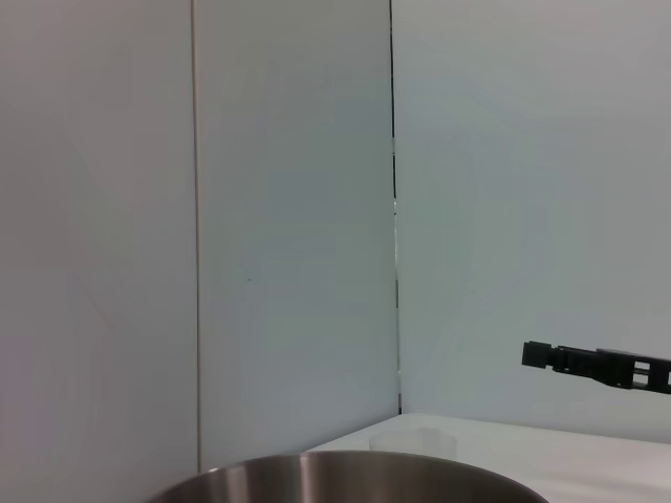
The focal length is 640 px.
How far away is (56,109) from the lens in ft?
1.738

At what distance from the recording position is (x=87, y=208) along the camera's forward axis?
550mm

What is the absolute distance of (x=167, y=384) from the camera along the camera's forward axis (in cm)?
61.2

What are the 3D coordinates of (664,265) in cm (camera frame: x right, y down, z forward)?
(40.0, 1.4, 77.0)

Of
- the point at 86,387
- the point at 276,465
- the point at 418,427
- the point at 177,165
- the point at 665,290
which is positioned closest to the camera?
the point at 276,465

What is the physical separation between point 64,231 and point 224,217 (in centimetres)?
18.7

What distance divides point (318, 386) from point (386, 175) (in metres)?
0.341

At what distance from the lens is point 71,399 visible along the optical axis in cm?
53.2

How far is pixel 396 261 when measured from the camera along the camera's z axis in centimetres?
97.6

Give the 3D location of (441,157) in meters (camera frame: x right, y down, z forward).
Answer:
(0.166, -0.142, 0.938)

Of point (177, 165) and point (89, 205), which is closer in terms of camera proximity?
point (89, 205)

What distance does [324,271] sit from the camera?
0.826 meters

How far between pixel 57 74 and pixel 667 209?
26.68 inches

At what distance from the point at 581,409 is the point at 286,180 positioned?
0.473 meters

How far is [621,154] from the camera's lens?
2.621 ft

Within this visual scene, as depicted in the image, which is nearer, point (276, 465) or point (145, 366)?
point (276, 465)

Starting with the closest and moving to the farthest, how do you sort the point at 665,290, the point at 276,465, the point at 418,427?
the point at 276,465
the point at 665,290
the point at 418,427

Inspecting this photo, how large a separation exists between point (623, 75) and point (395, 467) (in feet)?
2.023

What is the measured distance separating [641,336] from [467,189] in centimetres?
29.6

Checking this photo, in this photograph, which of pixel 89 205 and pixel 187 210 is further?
pixel 187 210

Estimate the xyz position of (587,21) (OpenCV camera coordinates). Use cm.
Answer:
(33.2, -29.9, 82.7)

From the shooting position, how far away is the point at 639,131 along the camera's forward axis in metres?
0.788

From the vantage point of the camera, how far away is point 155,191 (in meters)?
0.609
